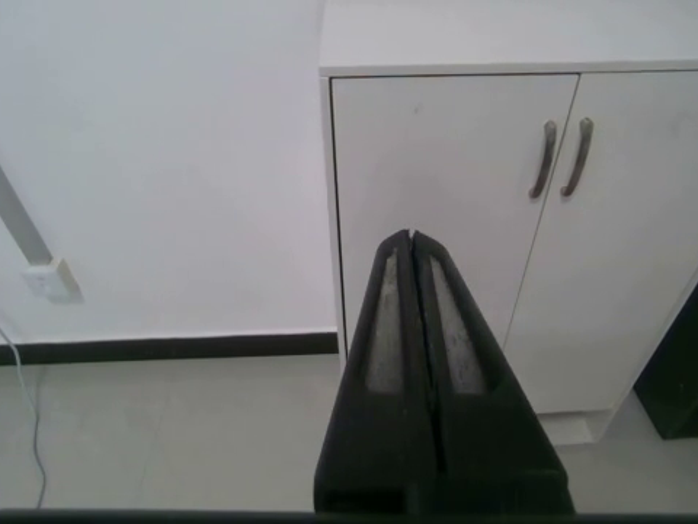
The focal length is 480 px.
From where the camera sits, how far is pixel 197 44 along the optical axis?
64.2cm

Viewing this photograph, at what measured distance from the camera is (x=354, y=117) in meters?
0.43

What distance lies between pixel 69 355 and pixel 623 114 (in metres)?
1.11

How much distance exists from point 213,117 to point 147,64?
0.342ft

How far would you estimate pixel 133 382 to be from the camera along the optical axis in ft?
3.36

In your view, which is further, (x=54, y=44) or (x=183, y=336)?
(x=183, y=336)

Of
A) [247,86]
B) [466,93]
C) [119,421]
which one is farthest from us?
[119,421]

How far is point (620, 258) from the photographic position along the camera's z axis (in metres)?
0.56

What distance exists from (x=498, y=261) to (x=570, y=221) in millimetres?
92

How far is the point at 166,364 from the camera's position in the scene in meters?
1.05

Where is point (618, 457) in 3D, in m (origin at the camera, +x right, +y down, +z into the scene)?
(0.512, 0.372, 0.872)

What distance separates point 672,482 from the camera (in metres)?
0.84

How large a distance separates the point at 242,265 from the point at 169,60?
0.37m

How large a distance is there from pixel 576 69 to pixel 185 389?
915 millimetres

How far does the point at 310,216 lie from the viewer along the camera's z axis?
0.82m

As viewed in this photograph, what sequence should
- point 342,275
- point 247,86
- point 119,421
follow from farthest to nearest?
point 119,421 → point 247,86 → point 342,275

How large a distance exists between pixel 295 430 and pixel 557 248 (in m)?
0.62

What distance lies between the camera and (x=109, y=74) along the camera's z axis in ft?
2.18

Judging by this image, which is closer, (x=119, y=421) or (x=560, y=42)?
(x=560, y=42)

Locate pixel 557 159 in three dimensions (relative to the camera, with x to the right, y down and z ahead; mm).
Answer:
(210, -103, 472)

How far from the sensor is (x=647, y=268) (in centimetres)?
57.6

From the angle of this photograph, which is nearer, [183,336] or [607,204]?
[607,204]

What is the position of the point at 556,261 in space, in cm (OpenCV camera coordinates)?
(25.0, -0.1, 56.3)
